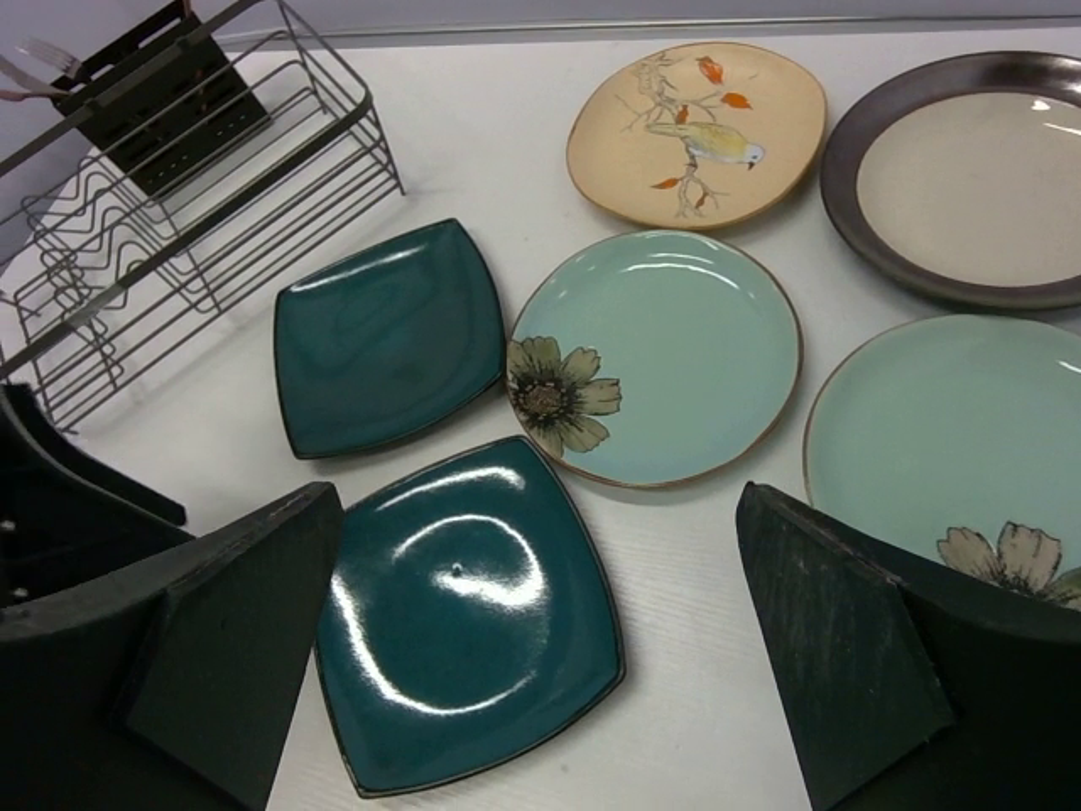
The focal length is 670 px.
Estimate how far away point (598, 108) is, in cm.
56.4
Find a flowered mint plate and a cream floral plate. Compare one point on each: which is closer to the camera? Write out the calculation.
Flowered mint plate: pixel (943, 438), depth ≈ 38.3 cm
Cream floral plate: pixel (666, 144), depth ≈ 54.2 cm
Depths: 38.3 < 54.2
Closer to the camera: flowered mint plate
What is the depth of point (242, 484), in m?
0.507
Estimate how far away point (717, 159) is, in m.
0.522
